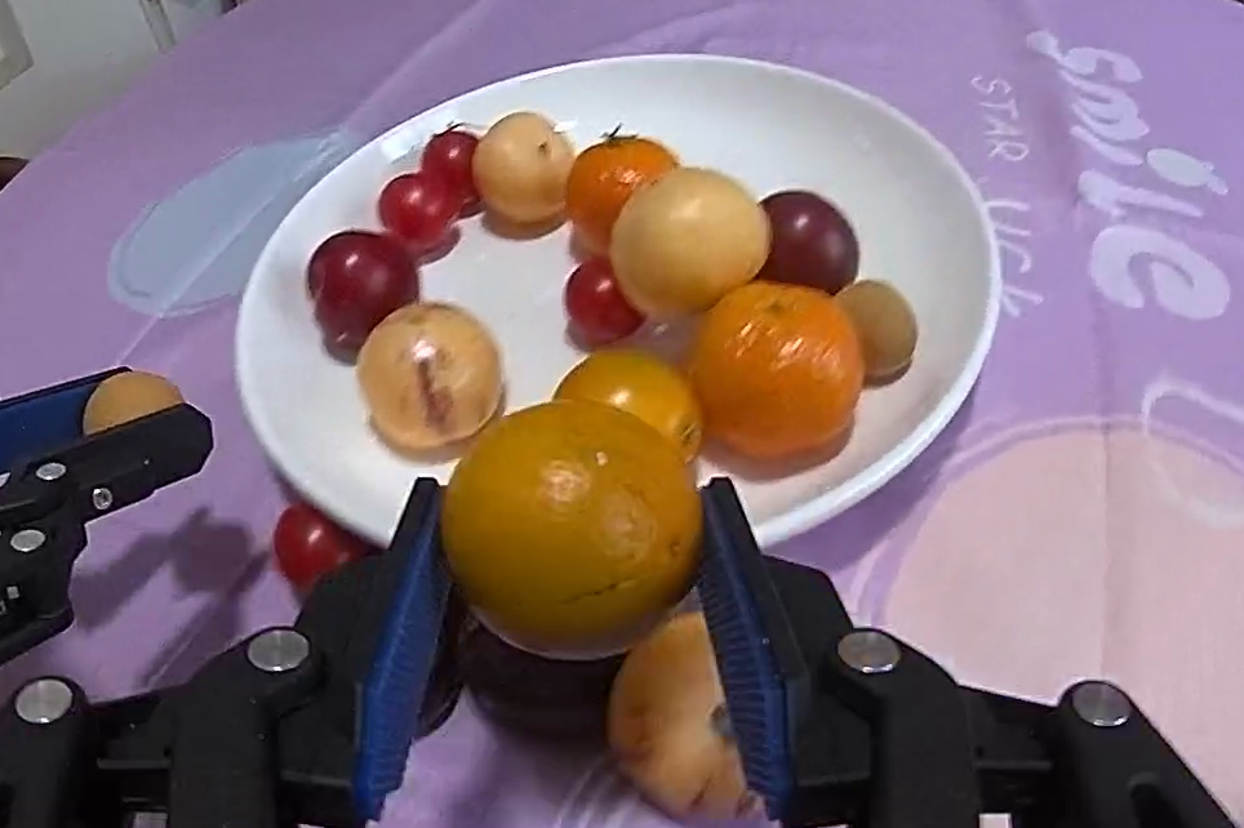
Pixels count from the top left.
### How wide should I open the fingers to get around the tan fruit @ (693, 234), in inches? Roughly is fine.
Maybe 2 inches.

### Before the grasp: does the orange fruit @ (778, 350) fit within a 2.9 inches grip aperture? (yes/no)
Yes.

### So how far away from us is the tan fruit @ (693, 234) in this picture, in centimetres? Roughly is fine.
Somewhere near 22 centimetres.

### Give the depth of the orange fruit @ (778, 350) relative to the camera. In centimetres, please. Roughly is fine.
The camera is 20 centimetres from the orange fruit @ (778, 350).

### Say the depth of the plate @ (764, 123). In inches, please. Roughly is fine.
Maybe 13 inches.

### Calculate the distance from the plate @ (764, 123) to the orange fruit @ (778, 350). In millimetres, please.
Close to 161 millimetres.

